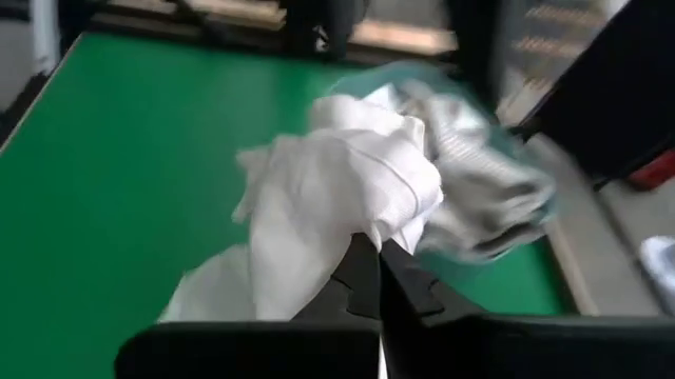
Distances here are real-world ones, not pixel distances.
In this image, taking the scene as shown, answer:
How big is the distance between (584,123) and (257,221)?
2122mm

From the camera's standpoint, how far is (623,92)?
159.2 centimetres

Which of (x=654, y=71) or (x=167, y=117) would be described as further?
(x=654, y=71)

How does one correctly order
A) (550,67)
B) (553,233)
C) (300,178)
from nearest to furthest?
1. (300,178)
2. (553,233)
3. (550,67)

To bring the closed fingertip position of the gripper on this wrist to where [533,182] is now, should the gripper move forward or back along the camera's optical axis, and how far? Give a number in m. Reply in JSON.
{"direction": "forward", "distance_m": 0.259}

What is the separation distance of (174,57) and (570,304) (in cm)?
71.7

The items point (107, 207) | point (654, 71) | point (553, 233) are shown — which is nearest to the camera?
point (107, 207)

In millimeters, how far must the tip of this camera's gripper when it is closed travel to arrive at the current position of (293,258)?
34

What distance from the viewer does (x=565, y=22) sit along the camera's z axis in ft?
10.303

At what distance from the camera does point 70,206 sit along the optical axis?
401 millimetres

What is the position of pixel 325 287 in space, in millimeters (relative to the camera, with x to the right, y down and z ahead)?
(-3, 20, 70)

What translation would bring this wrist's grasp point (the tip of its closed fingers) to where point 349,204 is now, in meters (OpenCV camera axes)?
(-0.008, -0.014, 0.011)

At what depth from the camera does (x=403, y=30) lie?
75.9 cm

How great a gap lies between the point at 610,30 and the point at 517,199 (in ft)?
5.672

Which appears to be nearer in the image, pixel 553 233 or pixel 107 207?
pixel 107 207

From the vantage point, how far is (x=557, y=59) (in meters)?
2.674

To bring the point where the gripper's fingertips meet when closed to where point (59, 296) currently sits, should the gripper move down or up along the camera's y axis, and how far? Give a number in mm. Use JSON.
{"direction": "down", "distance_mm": 89}

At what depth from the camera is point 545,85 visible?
240.2cm

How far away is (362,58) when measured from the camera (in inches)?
26.29

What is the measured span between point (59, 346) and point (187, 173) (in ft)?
0.751

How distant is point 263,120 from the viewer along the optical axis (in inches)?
21.28

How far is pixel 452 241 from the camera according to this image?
0.349 meters

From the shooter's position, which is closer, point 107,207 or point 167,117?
point 107,207

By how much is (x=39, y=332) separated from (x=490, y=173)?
1.579 ft

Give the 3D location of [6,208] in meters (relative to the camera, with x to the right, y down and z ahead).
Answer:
(-0.383, 0.020, 0.386)

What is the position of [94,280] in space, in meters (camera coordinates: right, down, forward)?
(-0.264, 0.095, 0.360)

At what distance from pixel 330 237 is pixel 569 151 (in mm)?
2190
